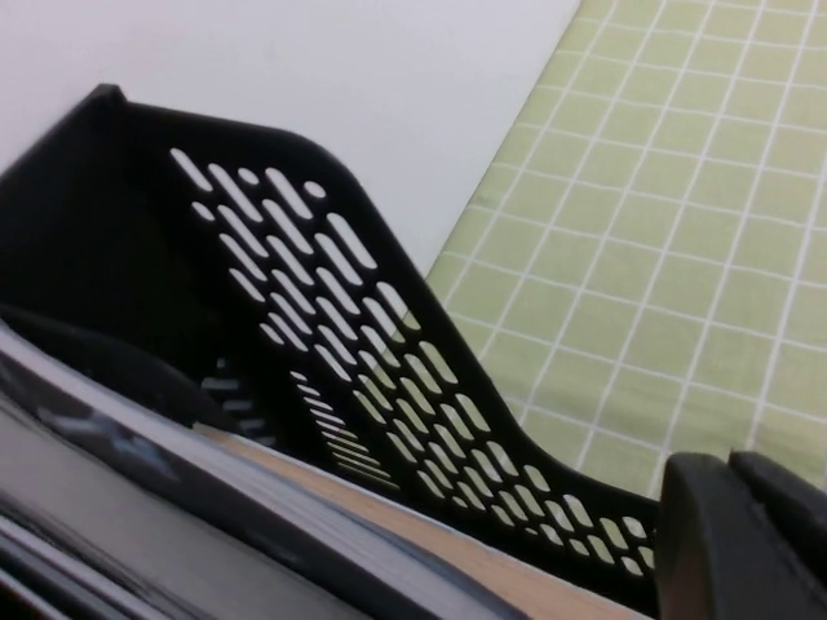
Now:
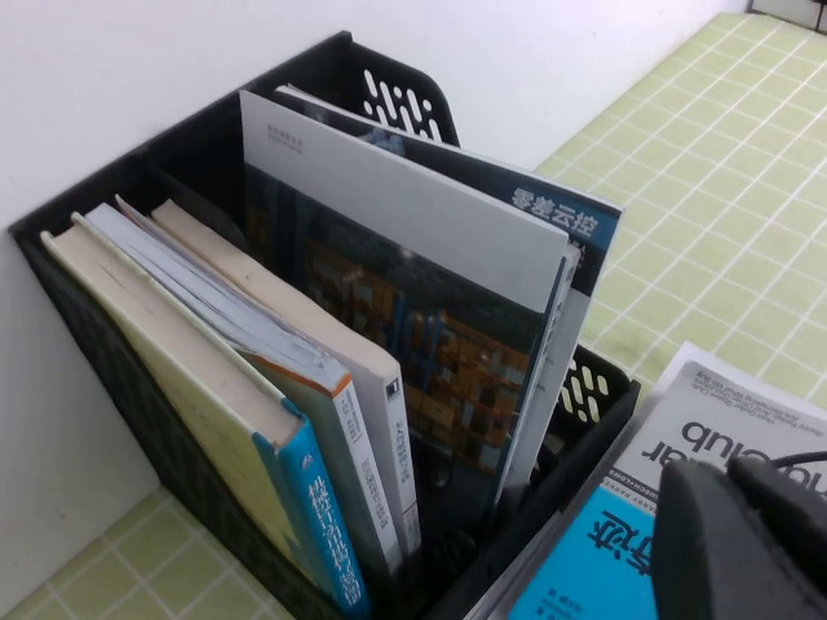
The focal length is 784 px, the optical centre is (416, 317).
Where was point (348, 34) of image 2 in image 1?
[112, 89]
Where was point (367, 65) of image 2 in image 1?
[174, 139]
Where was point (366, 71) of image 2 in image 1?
[176, 151]
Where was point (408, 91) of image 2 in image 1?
[269, 171]
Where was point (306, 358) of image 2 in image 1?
out of view
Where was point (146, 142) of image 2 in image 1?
out of view
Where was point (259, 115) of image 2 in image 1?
out of view
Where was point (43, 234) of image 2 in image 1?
out of view
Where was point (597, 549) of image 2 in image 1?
out of view
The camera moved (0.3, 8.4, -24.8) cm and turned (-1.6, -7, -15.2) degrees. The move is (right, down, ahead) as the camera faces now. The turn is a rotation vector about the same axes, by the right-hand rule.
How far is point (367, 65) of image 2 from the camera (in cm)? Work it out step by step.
Same point in image 1: (174, 139)
Lens distortion: small
Without the rotation = (174, 139) rotated by (1.6, 7, 15.2) degrees = (329, 77)
Parallax in x = 329 − 367 = -38 px
Pixels from centre = 329 − 416 = -87 px
Depth = (focal length × move right − pixels from centre × move ahead) / parallax = (784 × 0.3 − (-87) × (-24.8)) / (-38) = (235.2 − 2157.6) / (-38) = -1922.4 / (-38) = 50.6 cm
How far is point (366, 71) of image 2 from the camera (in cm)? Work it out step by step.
Same point in image 1: (176, 151)
Lens distortion: small
Without the rotation = (176, 151) rotated by (1.6, 7, 15.2) degrees = (328, 89)
Parallax in x = 328 − 366 = -38 px
Pixels from centre = 328 − 416 = -88 px
Depth = (focal length × move right − pixels from centre × move ahead) / parallax = (784 × 0.3 − (-88) × (-24.8)) / (-38) = (235.2 − 2182.4) / (-38) = -1947.2 / (-38) = 51.2 cm
